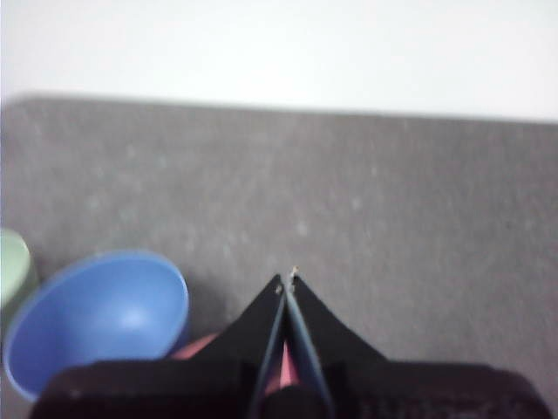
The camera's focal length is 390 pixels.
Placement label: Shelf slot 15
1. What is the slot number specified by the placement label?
Slot 15
2. How far does the camera sit from the blue bowl @ (95, 318) (cm)? Digits only.
39.2
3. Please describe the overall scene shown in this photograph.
The photograph shows a dark grey, speckled surface with a bright white area beyond its far edge. A blue bowl rests at the lower left, with a pale green item partly visible at the left edge and a reddish item partly hidden near the bottom. The dark gripper of the camera's device extends into the view from the bottom.
4. What's the range from the camera to the point at (436, 205) (cm)? Digits only.
52.5
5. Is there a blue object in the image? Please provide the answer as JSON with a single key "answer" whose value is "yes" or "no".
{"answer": "yes"}
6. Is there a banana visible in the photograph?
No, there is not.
7. Please compute the straight-line distance between the point at (378, 156) and the blue bowl @ (95, 318). In cm, please. Digits only.
45.5
